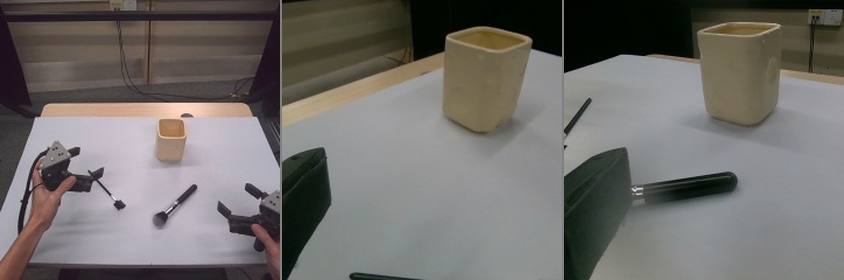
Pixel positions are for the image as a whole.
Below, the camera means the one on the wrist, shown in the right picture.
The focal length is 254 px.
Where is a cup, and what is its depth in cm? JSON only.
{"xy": [741, 70], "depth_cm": 27.2}
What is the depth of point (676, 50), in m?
1.362
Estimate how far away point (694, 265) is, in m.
0.167
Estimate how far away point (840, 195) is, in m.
0.211
